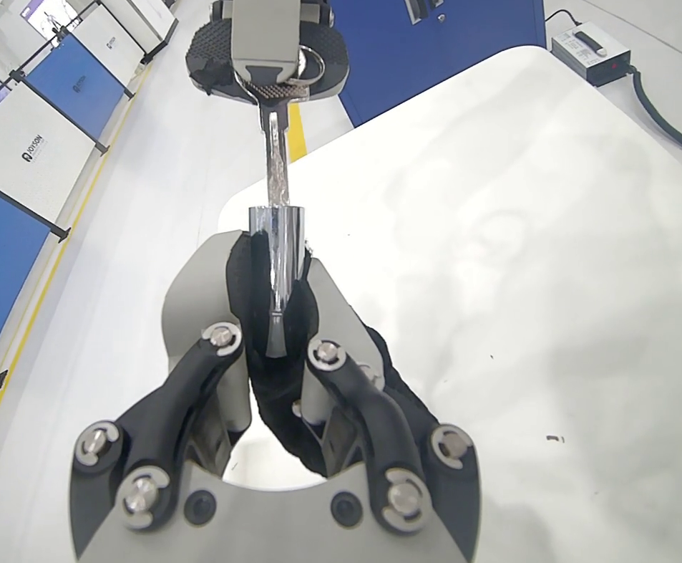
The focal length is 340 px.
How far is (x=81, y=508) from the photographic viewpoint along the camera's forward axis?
0.055 meters

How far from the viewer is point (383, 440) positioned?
0.073 meters

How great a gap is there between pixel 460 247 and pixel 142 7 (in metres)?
6.247

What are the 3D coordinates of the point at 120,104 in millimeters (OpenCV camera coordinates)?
(-2903, -2372, 3985)

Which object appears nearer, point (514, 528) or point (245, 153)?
point (514, 528)

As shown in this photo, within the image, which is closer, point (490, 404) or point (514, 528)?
point (514, 528)

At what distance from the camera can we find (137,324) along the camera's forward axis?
1.610 metres

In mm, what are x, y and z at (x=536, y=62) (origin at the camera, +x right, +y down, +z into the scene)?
(273, -304, 499)

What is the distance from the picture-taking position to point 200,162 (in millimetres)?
2177

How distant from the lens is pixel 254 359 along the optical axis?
110mm

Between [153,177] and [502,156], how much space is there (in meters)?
2.653

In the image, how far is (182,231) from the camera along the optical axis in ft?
6.063

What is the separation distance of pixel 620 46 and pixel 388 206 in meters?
1.166

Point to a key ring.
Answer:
(318,61)

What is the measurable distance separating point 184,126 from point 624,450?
314.8 centimetres

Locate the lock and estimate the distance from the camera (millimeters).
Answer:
(287, 228), 114 millimeters

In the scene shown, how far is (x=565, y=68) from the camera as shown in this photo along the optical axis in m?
0.473

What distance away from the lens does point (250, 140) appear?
2005mm

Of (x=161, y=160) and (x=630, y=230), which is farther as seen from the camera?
(x=161, y=160)
